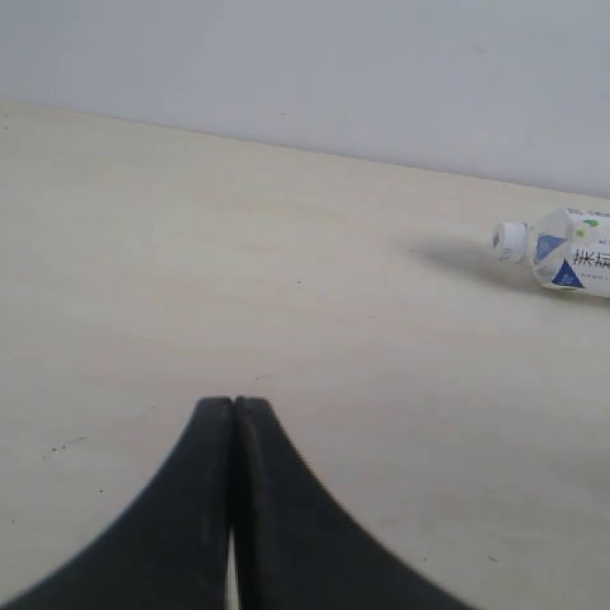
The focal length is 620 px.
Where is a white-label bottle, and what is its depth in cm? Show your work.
Location: (585, 254)
Edges: (563, 290), (573, 208)
Size in the image = √((573 - 563)² + (290 - 208)²) = 83 px
Real size ≈ 6.1 cm
Distance from the camera = focal length × real size / size in the image = 620 × 6.1 / 83 = 45.6 cm
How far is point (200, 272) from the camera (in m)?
0.47
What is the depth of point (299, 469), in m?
0.09
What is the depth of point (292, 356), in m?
0.40
